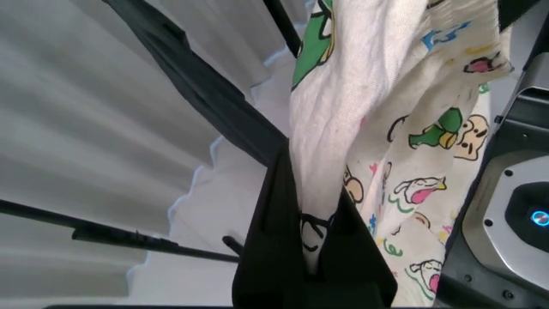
Does the camera see the spot at pixel (191,115) at a greater distance than the spot at pixel (74,106)? (Y/N)
Answer:
Y
In three-dimensional space, how far apart are the spot at pixel (479,282) and the spot at pixel (142,128)? (Unit: centimetres)
Answer:
121.5 cm
whether the spot at pixel (252,35) is farther from the viewer than the spot at pixel (238,245)
(Y/N)
Answer:
Y
